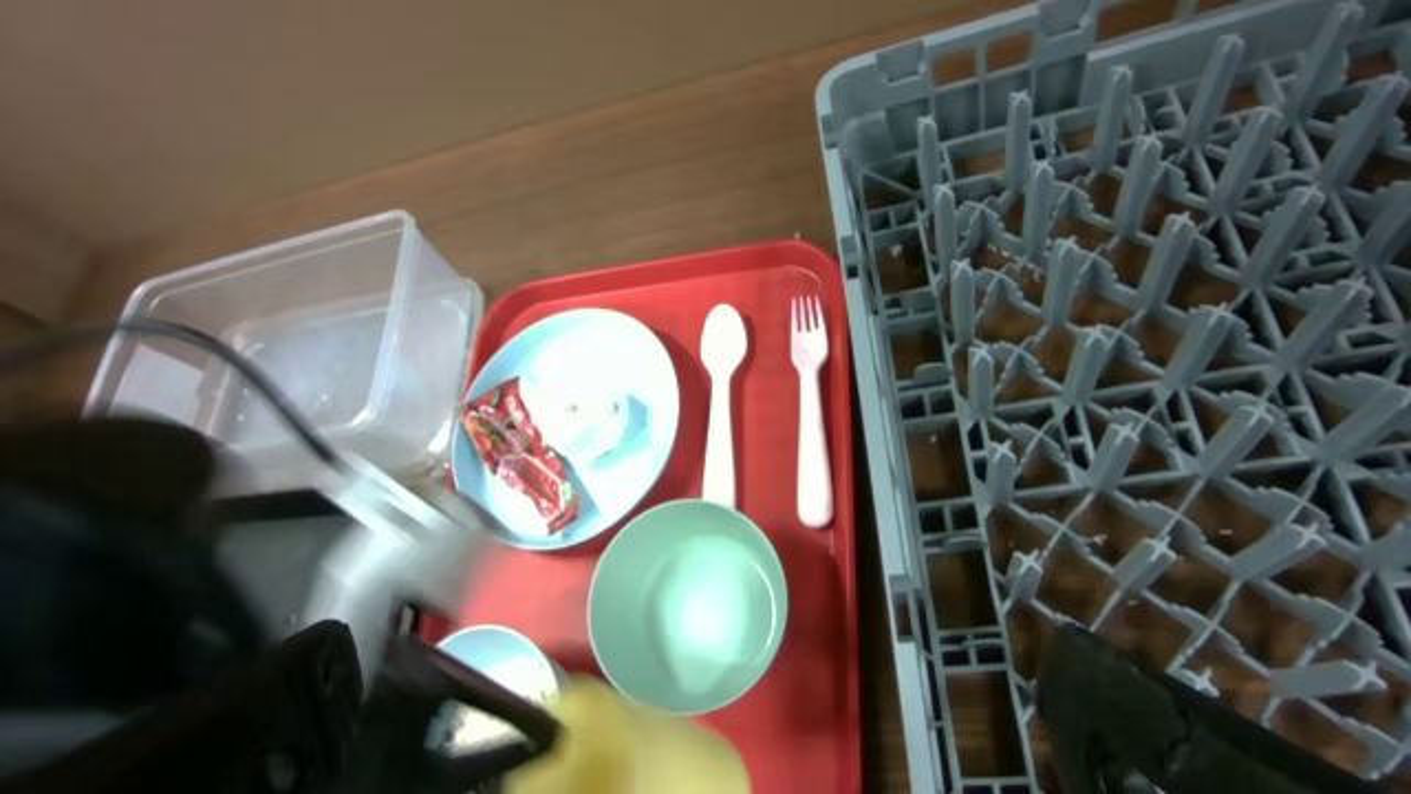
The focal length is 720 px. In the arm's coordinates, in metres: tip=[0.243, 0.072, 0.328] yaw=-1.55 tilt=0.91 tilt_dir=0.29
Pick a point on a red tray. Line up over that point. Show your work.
Red tray: pixel (790, 724)
Going straight down, the gripper lands at: (899, 714)
Error right in the picture ≈ -0.059 m
Error up in the picture ≈ -0.006 m
Picture right, in the arm's axes = (cos(yaw), sin(yaw)) = (cos(-1.55), sin(-1.55)) = (0.021, -1.000)
Picture up, in the arm's axes = (-sin(yaw), cos(yaw)) = (1.000, 0.021)
Move = error right * picture right + error up * picture up = -0.059 * (0.021, -1.000) + (-0.006) * (1.000, 0.021) = (-0.007, 0.059) m
Target = tip + move = (0.243, 0.072) + (-0.007, 0.059) = (0.236, 0.131) m
Distance to move = sqrt((-0.007)^2 + 0.059^2) = 0.059 m
Lined up already (within 0.02 m)? 0.059 >= 0.02, so no
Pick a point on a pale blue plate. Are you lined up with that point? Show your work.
Pale blue plate: pixel (614, 477)
Going straight down, the gripper lands at: (899, 714)
Error right in the picture ≈ -0.176 m
Error up in the picture ≈ 0.150 m
Picture right, in the arm's axes = (cos(yaw), sin(yaw)) = (cos(-1.55), sin(-1.55)) = (0.021, -1.000)
Picture up, in the arm's axes = (-sin(yaw), cos(yaw)) = (1.000, 0.021)
Move = error right * picture right + error up * picture up = -0.176 * (0.021, -1.000) + 0.150 * (1.000, 0.021) = (0.146, 0.179) m
Target = tip + move = (0.243, 0.072) + (0.146, 0.179) = (0.389, 0.251) m
Distance to move = sqrt(0.146^2 + 0.179^2) = 0.231 m
Lined up (within 0.02 m)? 0.231 >= 0.02, so no
